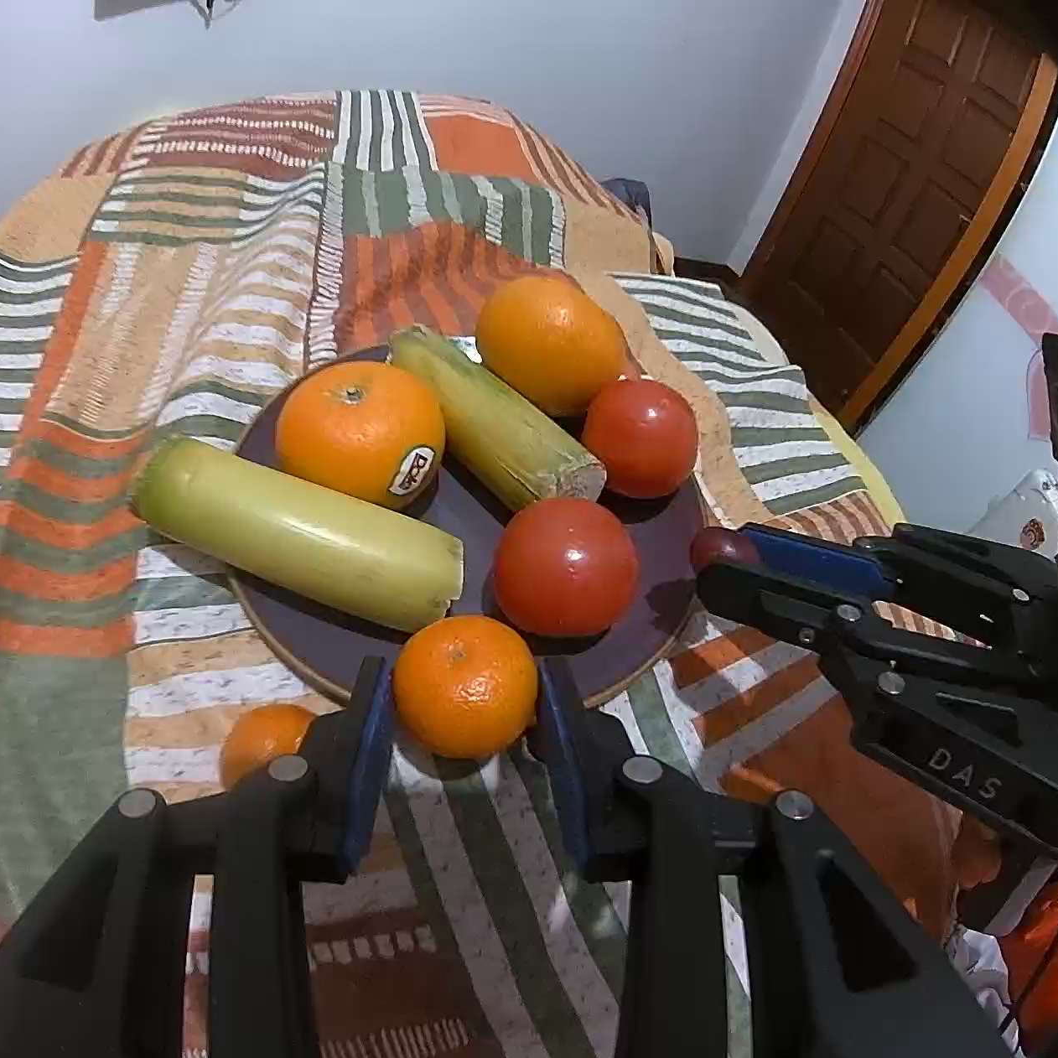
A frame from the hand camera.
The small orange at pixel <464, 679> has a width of 3.2cm.
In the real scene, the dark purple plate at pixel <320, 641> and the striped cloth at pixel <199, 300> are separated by 24.5cm, point to point.
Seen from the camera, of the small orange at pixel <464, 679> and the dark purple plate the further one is the dark purple plate.
